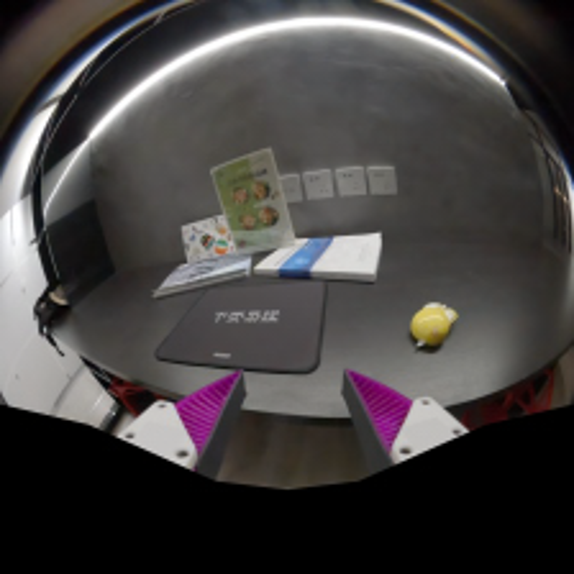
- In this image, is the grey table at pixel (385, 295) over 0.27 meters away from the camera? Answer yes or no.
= yes
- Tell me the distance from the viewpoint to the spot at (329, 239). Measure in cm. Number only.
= 65.8
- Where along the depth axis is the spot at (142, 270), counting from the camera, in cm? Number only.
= 90.5
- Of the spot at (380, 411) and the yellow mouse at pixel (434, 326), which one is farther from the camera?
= yellow mouse at pixel (434, 326)
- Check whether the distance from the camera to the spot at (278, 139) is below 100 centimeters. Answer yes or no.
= yes
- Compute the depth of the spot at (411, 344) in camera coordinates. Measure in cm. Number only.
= 27.9
